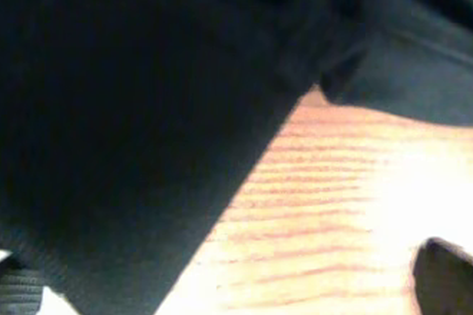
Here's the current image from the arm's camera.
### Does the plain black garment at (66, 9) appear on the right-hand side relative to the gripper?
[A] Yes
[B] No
B

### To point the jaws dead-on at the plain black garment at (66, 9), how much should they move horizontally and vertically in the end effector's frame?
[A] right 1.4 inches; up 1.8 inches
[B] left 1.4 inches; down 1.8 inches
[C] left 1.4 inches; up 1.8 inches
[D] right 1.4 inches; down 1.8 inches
C

